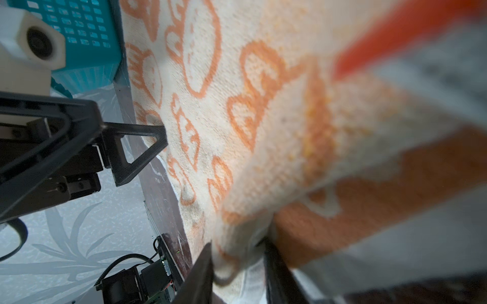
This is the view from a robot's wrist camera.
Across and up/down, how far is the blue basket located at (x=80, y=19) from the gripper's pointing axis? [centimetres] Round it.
22 cm left; 14 cm up

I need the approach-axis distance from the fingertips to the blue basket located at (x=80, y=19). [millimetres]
~237 mm

